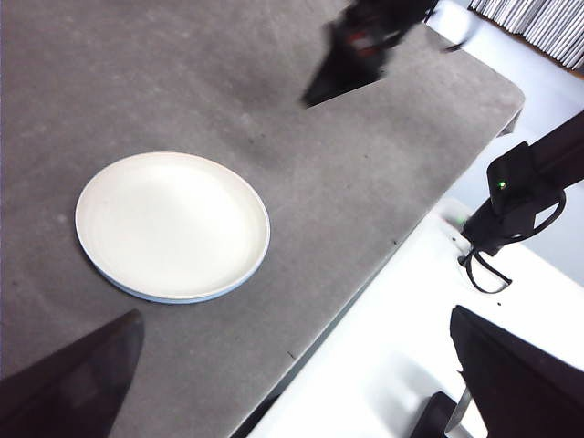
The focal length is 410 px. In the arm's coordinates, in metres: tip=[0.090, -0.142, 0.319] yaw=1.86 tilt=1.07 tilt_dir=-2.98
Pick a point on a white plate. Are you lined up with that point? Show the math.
White plate: pixel (171, 224)
Spot straight below the gripper: below the picture
Offset right in the picture: about -0.089 m
Offset up in the picture: about 0.252 m
Picture right, in the arm's axes = (cos(yaw), sin(yaw)) = (cos(1.86), sin(1.86)) = (-0.285, 0.958)
Picture up, in the arm's axes = (-sin(yaw), cos(yaw)) = (-0.958, -0.285)
Move = offset right * picture right + offset up * picture up = -0.089 * (-0.285, 0.958) + 0.252 * (-0.958, -0.285) = (-0.216, -0.157) m
Goal = tip + move = (0.090, -0.142) + (-0.216, -0.157) = (-0.126, -0.299) m
Distance to move = sqrt((-0.216)^2 + (-0.157)^2) = 0.267 m
Lined up (within 0.02 m)? 0.267 >= 0.02, so no
